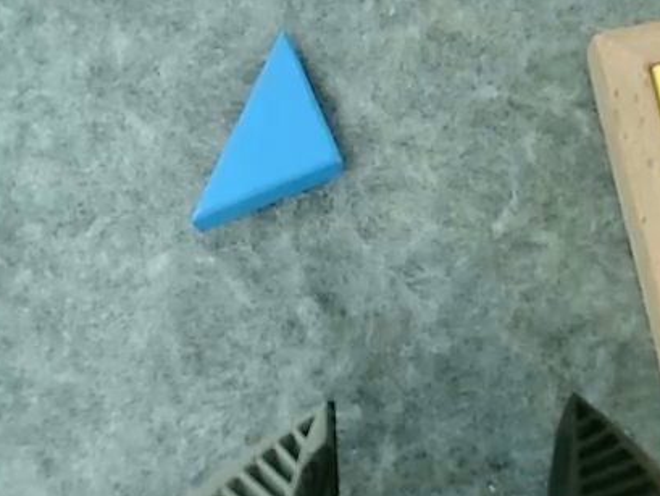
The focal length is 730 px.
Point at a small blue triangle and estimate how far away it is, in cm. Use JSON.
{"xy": [270, 139], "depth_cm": 15.3}
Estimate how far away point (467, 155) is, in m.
0.154
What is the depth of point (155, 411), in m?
0.149
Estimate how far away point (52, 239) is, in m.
0.157
